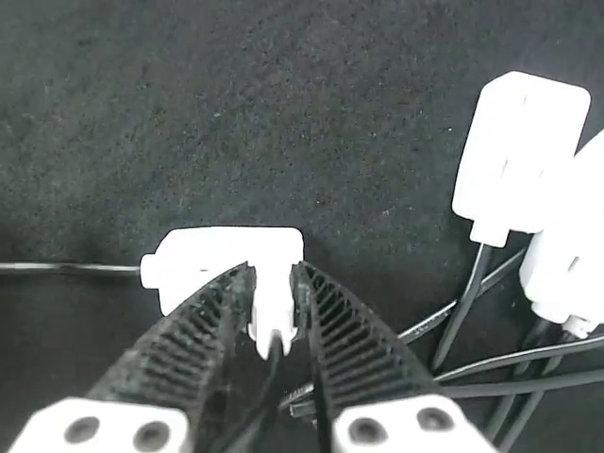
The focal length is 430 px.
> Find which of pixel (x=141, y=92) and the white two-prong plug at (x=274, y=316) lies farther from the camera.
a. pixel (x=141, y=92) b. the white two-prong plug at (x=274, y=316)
a
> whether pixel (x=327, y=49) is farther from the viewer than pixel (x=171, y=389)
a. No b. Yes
b
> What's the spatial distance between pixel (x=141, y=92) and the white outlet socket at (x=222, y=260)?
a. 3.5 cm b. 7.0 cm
b
